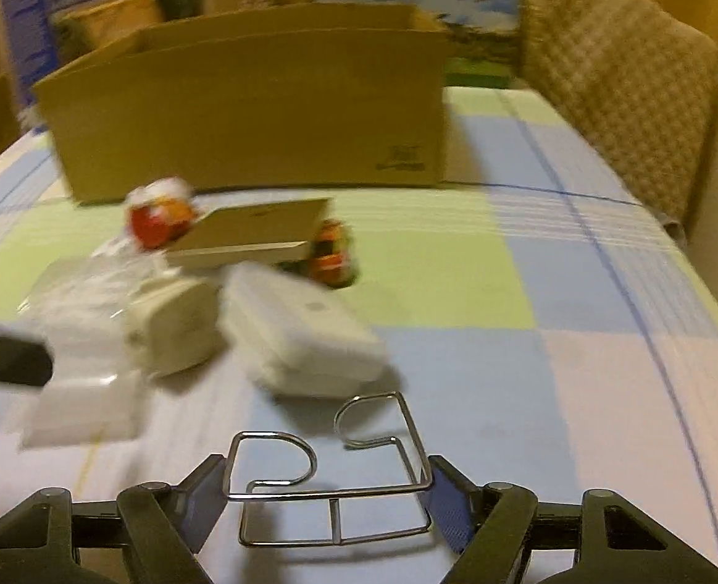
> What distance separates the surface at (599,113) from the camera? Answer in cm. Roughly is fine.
About 67 centimeters.
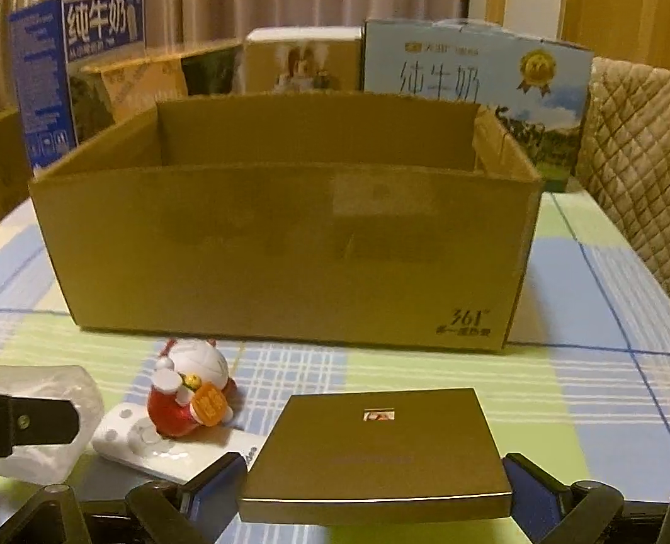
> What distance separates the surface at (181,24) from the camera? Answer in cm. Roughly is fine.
About 131 centimeters.
